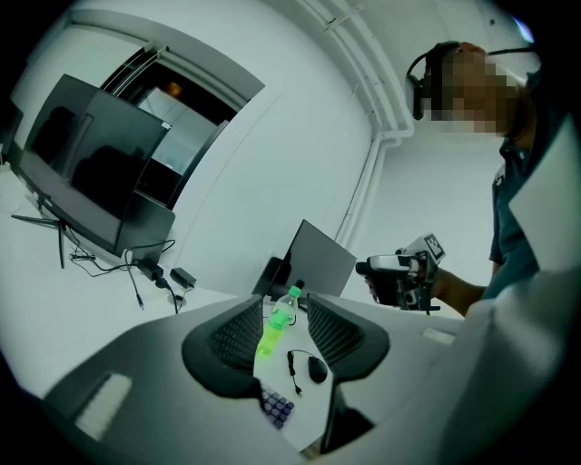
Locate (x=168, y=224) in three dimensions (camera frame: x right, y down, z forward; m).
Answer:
(-0.413, -0.020, 0.380)

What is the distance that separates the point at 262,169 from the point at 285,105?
433 mm

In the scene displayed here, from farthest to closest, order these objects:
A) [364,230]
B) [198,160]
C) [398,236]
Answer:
[364,230] → [398,236] → [198,160]

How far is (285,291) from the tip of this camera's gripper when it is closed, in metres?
0.540

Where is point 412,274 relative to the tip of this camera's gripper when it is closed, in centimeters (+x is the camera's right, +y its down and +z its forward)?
(23.1, 3.2, 9.7)

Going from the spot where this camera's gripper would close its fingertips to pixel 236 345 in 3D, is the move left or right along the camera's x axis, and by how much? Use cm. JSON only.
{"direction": "left", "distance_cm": 4.5}

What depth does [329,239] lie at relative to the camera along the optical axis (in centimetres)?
69.5

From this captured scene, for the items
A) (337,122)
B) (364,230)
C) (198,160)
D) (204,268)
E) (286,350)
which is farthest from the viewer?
(364,230)

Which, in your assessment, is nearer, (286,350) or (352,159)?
(286,350)

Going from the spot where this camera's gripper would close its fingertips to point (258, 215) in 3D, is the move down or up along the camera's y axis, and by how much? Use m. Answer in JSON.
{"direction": "up", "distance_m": 0.129}

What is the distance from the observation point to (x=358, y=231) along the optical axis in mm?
1189

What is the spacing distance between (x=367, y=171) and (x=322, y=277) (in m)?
1.148

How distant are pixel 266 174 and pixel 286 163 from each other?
0.476 ft

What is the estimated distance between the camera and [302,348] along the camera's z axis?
0.433 m

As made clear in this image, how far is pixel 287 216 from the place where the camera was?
794 mm

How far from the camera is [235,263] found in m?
0.655

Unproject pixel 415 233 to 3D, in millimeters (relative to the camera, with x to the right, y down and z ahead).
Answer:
(1089, 28, 941)

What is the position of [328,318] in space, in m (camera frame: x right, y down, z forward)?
(0.026, 0.059, 0.082)

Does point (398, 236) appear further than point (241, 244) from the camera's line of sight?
Yes

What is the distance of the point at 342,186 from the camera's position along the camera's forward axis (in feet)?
3.525

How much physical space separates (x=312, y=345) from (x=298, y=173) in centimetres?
88.3

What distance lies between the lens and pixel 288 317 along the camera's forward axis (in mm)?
326

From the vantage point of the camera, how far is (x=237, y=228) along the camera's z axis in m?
0.631

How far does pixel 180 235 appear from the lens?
1.540ft

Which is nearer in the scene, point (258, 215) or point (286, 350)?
point (286, 350)

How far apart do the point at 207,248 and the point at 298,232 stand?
412mm

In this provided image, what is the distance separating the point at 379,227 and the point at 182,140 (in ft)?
5.383
